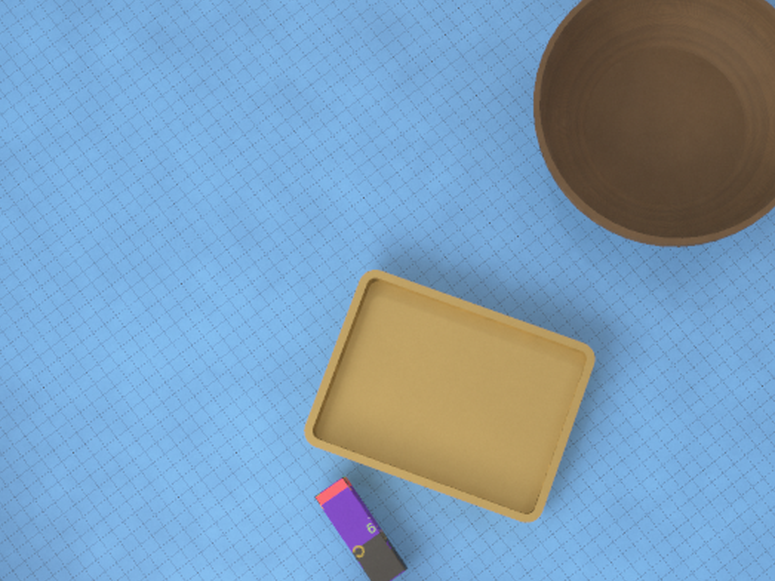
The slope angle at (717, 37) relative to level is 40 deg.
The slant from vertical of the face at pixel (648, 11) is 41 deg.
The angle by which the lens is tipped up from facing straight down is 9 deg.
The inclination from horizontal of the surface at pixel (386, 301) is 0 deg.
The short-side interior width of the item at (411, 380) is 0.14 m.
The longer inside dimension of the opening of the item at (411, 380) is 0.19 m.
